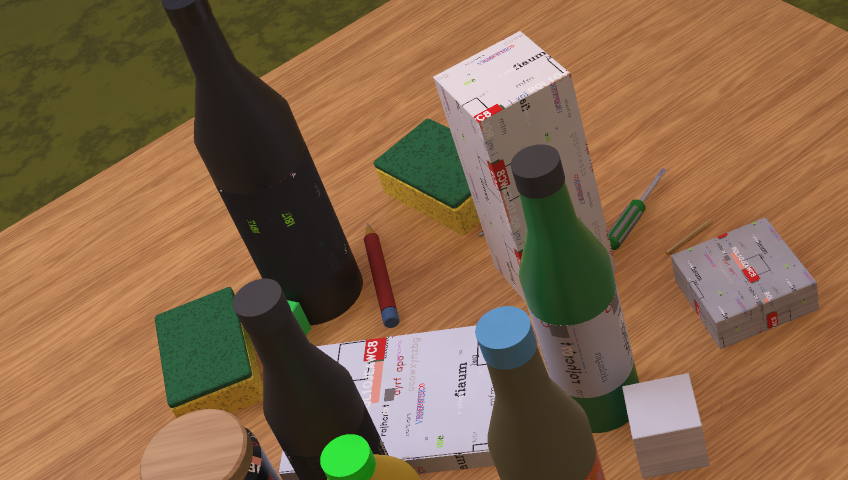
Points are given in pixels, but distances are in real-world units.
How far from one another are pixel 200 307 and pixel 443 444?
260mm

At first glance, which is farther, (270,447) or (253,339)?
(270,447)

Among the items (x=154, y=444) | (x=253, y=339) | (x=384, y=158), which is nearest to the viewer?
(x=253, y=339)

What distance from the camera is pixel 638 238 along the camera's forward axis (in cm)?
102.6

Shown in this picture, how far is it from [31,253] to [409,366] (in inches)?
17.87

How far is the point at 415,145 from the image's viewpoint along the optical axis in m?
1.124

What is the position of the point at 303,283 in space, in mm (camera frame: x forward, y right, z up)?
(1020, -96, -35)

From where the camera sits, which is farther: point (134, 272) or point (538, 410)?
point (134, 272)

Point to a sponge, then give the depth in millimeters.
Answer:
(429, 177), 1088 millimeters

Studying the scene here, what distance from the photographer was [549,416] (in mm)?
707

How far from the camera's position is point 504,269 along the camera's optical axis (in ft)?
3.338

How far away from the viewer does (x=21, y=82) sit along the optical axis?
2690 millimetres

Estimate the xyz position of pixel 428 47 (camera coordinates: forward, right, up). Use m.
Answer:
(1.295, 0.005, 0.195)

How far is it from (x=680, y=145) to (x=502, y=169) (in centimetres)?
25.7

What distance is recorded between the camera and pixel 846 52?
112.0cm

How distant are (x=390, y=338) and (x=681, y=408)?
0.821 ft

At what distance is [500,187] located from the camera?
0.904 metres

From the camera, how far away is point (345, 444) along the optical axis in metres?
0.750
